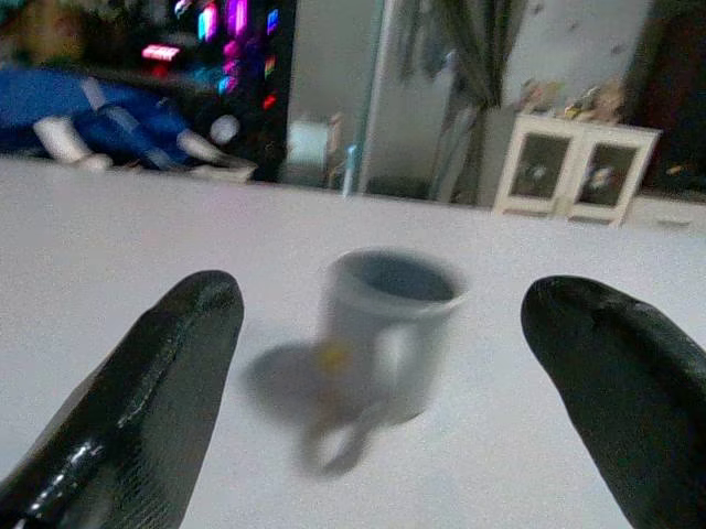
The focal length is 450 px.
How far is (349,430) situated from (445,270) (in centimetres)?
11.4

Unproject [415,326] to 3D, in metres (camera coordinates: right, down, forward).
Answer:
(0.032, 0.033, 0.228)

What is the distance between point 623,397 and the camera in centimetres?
7.2

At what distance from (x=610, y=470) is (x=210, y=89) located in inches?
40.99

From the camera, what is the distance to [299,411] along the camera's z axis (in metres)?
0.260

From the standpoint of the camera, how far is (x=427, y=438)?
25.6 cm

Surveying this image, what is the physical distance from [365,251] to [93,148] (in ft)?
2.321

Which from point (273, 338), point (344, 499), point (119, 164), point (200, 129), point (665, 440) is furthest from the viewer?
point (200, 129)

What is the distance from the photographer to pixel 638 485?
72 millimetres

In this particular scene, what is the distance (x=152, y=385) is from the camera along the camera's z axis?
62mm

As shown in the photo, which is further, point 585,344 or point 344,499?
point 344,499

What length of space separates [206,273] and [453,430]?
21.8 centimetres

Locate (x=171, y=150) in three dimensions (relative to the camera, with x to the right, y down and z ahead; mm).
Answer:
(-344, -211, 856)

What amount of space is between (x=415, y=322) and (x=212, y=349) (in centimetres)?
15.6

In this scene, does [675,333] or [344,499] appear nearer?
[675,333]

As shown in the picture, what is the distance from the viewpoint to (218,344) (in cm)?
8.7

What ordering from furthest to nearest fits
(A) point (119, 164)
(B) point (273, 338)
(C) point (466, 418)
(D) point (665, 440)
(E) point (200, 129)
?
(E) point (200, 129) → (A) point (119, 164) → (B) point (273, 338) → (C) point (466, 418) → (D) point (665, 440)

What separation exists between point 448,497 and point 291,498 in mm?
77

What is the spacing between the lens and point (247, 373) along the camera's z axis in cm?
28.3

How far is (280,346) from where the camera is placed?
1.024 feet

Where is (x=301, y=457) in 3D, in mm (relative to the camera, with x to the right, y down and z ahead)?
(-25, 100, 229)

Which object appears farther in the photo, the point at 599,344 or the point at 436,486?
the point at 436,486

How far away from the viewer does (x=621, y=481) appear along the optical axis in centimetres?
7.6
